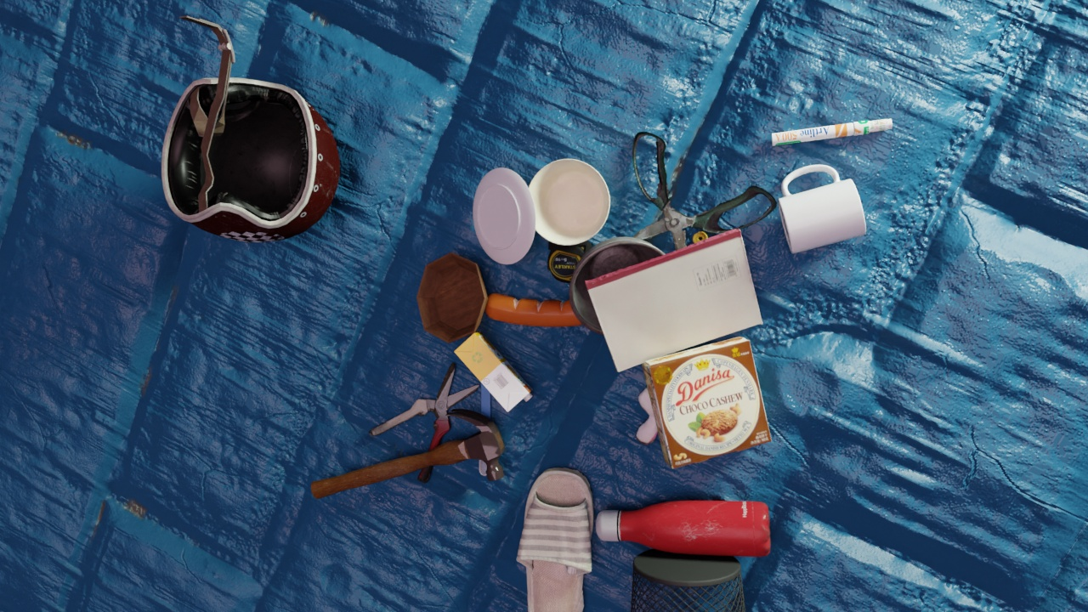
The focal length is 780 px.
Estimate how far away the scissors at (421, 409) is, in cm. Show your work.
Edge pixels: (452, 363), (421, 481)
Physical size across the view ≈ 18.8 cm
Size in pixels = sqrt((452 - 421)^2 + (481 - 363)^2) = 122 px
Depth = focal length * physical size / size in pixels = 780 * 18.8 / 122 = 120.2 cm
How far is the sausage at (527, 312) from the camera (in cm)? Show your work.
Edge pixels: (485, 310), (579, 320)
Physical size across the view ≈ 13.6 cm
Size in pixels = sqrt((579 - 485)^2 + (320 - 310)^2) = 95 px
Depth = focal length * physical size / size in pixels = 780 * 13.6 / 95 = 111.7 cm
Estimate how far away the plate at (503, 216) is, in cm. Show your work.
Edge pixels: (504, 167), (503, 264)
Physical size across the view ≈ 13.5 cm
Size in pixels = sqrt((504 - 503)^2 + (264 - 167)^2) = 97 px
Depth = focal length * physical size / size in pixels = 780 * 13.5 / 97 = 108.6 cm
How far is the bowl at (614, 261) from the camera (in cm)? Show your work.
Edge pixels: (648, 241), (583, 325)
Physical size across the view ≈ 14.3 cm
Size in pixels = sqrt((648 - 583)^2 + (325 - 241)^2) = 106 px
Depth = focal length * physical size / size in pixels = 780 * 14.3 / 106 = 105.2 cm
